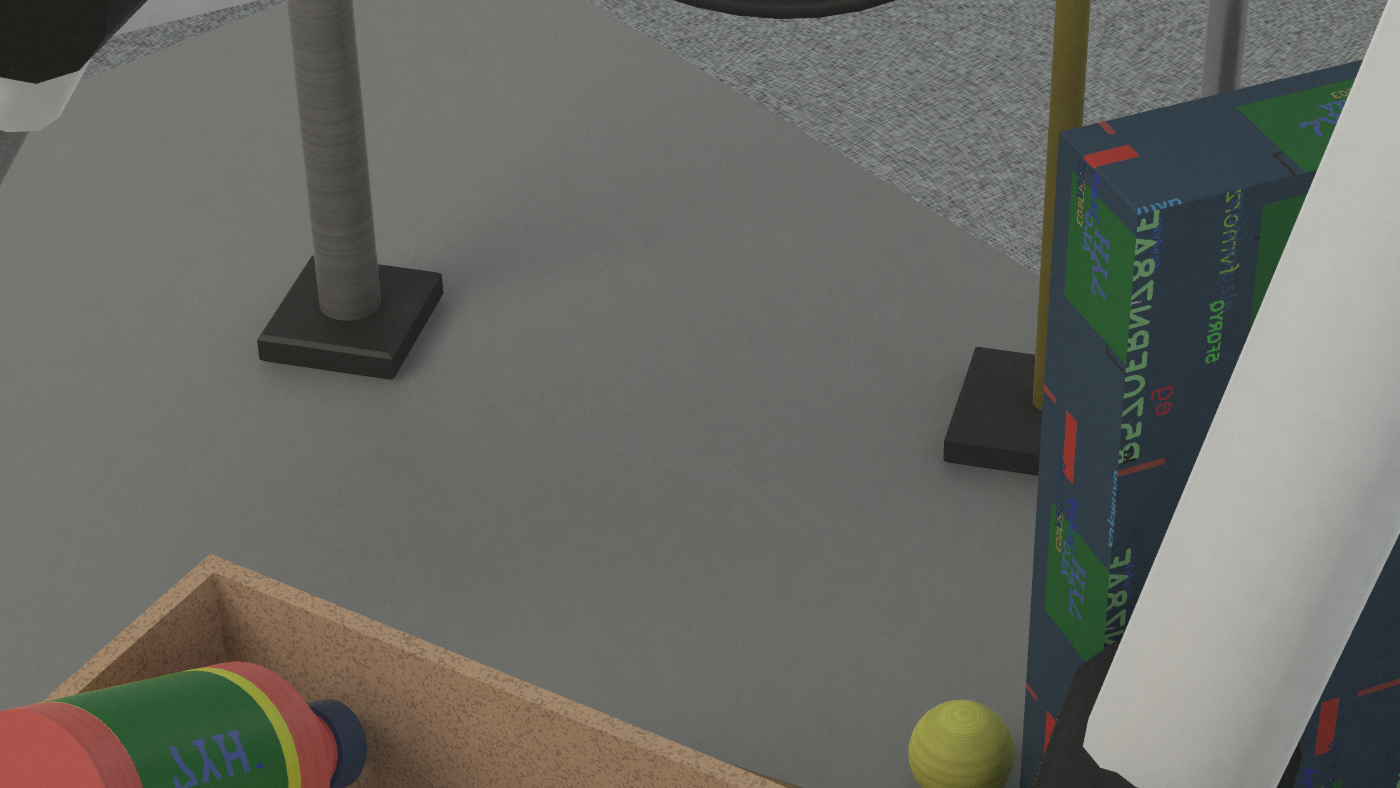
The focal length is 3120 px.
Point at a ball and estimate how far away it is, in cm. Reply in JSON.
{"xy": [961, 747], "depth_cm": 115.6}
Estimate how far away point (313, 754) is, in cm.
95.8
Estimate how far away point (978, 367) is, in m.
1.382
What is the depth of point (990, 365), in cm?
138.3
